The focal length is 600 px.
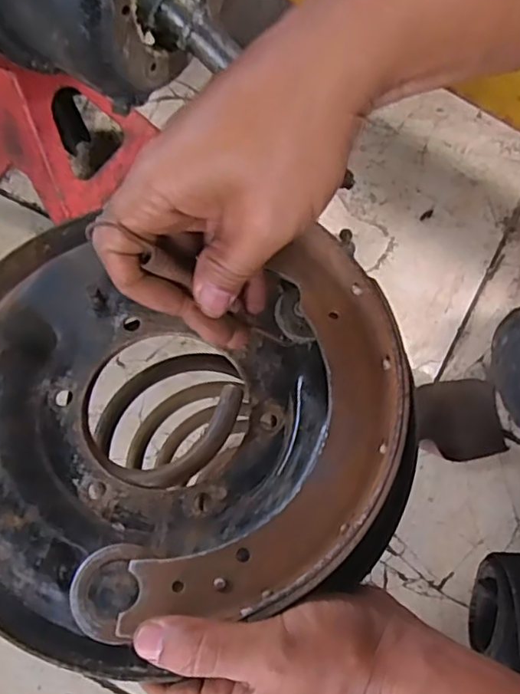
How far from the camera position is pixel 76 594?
263 millimetres

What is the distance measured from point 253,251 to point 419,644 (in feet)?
0.608

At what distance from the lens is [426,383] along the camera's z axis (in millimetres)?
642

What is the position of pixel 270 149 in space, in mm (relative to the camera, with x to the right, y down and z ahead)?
(5, -71, 234)

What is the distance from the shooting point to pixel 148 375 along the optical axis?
42.0cm

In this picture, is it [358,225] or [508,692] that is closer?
[508,692]

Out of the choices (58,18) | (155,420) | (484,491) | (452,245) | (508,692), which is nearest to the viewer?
(508,692)

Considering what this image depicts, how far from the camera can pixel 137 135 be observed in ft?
2.350

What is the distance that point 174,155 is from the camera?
241mm

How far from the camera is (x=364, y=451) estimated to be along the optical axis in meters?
0.294

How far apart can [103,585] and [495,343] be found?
0.501 metres

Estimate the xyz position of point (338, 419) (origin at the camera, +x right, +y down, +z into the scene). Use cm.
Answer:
(4.1, 3.8, 30.3)

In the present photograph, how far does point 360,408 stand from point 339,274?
78mm

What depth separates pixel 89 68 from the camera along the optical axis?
0.440m

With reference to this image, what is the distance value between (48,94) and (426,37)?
49.4 cm

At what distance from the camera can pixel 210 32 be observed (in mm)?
466

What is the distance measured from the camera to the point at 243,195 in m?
0.239

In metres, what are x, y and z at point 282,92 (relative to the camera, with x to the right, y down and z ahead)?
(0.009, -0.089, 0.230)

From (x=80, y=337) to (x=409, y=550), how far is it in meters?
0.402

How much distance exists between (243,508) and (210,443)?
39 millimetres

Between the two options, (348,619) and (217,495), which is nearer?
(348,619)

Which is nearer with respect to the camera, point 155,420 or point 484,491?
point 155,420

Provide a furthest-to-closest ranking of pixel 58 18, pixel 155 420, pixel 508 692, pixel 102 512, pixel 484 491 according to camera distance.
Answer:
pixel 484 491
pixel 155 420
pixel 58 18
pixel 102 512
pixel 508 692
